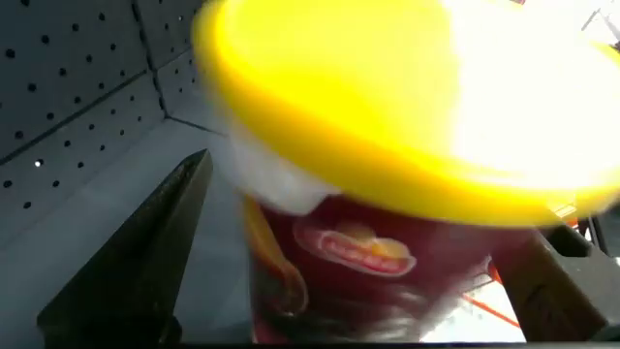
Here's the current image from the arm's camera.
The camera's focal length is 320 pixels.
Depth of the surface at column 56, row 250 from the viewer (m)?

0.21 meters

Would you say the surface at column 53, row 14 or the surface at column 197, row 324 is farther from the camera?

the surface at column 53, row 14

How far is the surface at column 66, row 264 from where the picture was taken (m)?

0.20 meters

